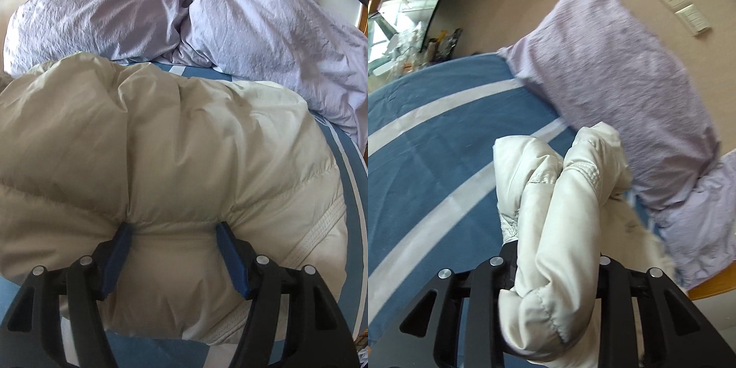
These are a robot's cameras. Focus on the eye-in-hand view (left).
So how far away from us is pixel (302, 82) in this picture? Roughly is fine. Approximately 25 cm.
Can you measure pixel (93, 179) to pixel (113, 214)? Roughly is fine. Approximately 3 cm.
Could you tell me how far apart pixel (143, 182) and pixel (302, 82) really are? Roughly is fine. Approximately 37 cm.
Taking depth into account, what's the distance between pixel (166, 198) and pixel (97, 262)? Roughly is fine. Approximately 5 cm.
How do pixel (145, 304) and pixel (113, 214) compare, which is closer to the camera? Pixel (145, 304).
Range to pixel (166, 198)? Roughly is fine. Approximately 10 cm.
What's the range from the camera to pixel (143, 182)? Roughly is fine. Approximately 10 cm.
